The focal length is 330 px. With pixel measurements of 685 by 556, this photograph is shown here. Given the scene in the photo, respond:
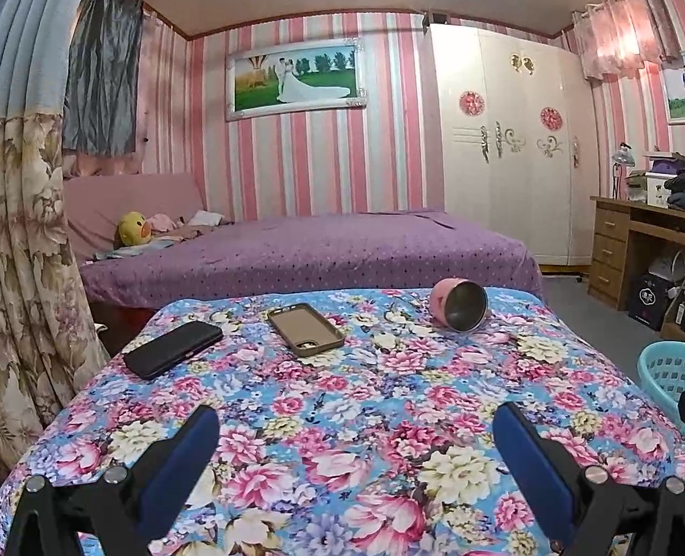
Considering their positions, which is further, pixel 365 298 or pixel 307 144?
pixel 307 144

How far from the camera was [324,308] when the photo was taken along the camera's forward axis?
1.854 ft

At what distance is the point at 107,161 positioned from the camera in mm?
1685

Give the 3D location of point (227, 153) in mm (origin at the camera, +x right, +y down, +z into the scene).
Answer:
(-1119, -1231, 2967)

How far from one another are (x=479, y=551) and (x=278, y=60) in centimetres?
352.3

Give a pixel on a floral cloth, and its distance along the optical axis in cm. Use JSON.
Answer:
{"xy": [353, 438], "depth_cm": 27.0}

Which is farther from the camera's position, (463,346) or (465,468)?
(463,346)

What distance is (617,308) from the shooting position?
5.439ft

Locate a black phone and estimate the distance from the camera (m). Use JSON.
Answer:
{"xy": [172, 348], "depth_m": 0.428}

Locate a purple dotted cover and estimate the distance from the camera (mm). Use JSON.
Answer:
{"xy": [310, 255], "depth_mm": 1205}

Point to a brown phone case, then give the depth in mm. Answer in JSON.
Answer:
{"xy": [306, 329], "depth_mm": 500}

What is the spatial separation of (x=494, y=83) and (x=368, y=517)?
2.92 metres

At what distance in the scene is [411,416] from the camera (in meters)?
0.29

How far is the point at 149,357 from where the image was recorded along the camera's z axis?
40.1 centimetres

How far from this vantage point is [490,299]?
54.3cm

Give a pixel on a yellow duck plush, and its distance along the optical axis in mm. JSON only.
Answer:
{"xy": [132, 230], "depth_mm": 1726}

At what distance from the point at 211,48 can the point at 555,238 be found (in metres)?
3.81

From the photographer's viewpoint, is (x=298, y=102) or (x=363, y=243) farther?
(x=298, y=102)

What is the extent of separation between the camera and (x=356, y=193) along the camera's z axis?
3050 millimetres

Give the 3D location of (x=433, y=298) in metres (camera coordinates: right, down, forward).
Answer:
(0.136, 0.030, 0.486)

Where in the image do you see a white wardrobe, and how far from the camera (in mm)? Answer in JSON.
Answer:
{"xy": [509, 142], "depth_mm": 2284}

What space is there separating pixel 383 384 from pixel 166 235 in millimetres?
2141

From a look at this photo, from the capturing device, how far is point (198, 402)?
332 millimetres
